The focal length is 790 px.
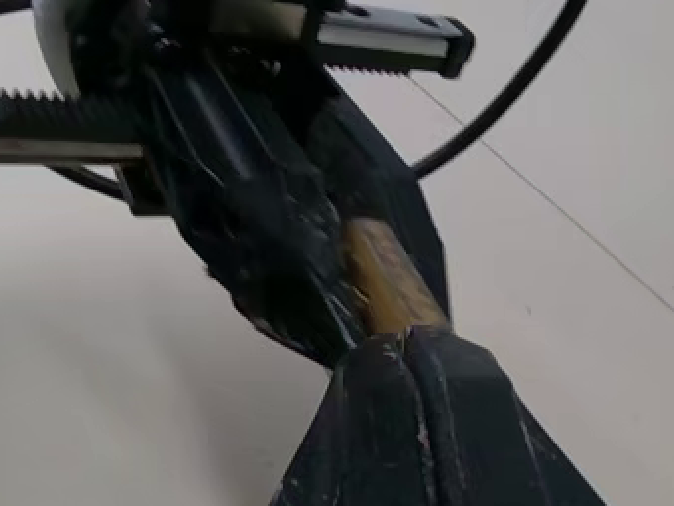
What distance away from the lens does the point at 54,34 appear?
0.169 m

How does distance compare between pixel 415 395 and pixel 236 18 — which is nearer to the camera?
pixel 415 395

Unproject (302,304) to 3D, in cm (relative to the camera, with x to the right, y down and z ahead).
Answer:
(-0.5, 0.8, 11.4)

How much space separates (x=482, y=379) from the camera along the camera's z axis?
0.249ft

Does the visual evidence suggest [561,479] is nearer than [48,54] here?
Yes

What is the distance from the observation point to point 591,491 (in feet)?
0.220

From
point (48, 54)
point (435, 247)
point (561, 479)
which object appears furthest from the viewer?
point (48, 54)

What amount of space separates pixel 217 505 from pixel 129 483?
34 mm

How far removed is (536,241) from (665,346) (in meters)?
0.087

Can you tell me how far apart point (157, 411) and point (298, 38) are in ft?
0.617

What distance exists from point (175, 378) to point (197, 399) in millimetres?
15

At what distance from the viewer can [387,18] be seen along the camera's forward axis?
17.7 centimetres

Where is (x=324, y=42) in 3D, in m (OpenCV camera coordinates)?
(-0.003, -0.045, 0.171)

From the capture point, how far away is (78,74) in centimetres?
16.8

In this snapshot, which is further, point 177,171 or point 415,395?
point 177,171

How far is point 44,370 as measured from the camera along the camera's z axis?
31.8 cm

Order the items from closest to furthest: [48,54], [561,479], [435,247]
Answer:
[561,479], [435,247], [48,54]

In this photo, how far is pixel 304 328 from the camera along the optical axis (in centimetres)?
11.5

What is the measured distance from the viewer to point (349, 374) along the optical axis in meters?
0.078

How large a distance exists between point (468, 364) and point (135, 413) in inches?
9.81

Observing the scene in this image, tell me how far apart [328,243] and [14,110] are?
2.93 inches

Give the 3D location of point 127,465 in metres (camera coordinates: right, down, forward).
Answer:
(-0.078, 0.079, 0.285)

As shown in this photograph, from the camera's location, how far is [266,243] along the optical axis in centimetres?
11.7
